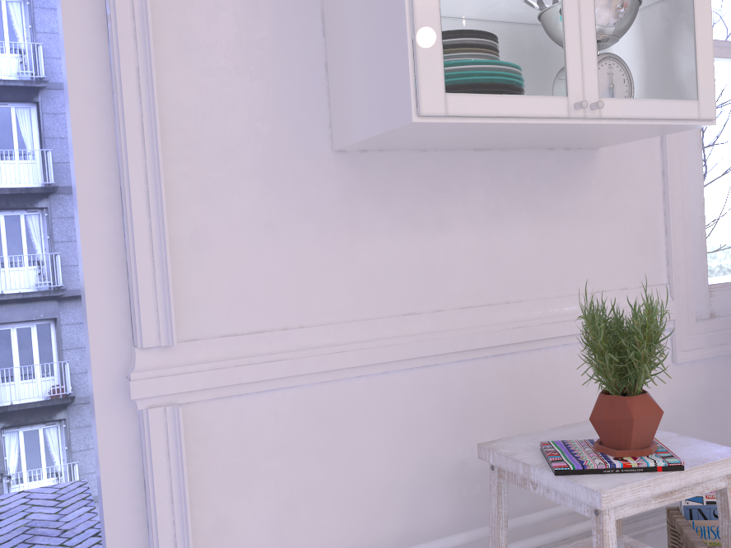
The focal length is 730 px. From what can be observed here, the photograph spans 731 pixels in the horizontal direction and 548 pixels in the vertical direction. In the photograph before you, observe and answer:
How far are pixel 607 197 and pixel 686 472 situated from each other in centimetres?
91

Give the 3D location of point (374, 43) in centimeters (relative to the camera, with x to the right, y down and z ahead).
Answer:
(2, -47, 149)

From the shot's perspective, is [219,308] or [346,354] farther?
[346,354]

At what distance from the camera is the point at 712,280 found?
97.3 inches

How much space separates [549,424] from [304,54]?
3.85 feet

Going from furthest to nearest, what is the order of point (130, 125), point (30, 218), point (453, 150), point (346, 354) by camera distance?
1. point (30, 218)
2. point (453, 150)
3. point (346, 354)
4. point (130, 125)

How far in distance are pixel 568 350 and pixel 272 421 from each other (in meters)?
0.87

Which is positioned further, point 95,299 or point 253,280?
point 253,280

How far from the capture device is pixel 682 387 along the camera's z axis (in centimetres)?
223

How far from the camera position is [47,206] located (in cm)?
452

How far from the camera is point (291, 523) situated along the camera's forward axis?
169 cm

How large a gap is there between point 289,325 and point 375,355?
23 centimetres

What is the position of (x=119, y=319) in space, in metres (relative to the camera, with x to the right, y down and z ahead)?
(-0.53, 0.10, 1.57)

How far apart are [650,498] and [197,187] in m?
1.12

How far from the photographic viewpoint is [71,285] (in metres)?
4.58

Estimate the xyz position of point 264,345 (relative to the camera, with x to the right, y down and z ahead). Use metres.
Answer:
(-0.23, 0.16, 1.65)

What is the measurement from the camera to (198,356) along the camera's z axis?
5.20 ft

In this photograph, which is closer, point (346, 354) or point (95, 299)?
point (95, 299)

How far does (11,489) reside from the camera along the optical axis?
4.45m

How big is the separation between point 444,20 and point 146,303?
83 cm

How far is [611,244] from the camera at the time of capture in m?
2.10

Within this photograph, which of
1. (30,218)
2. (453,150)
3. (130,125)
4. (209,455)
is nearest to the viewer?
(130,125)

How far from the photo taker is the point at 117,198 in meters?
1.56
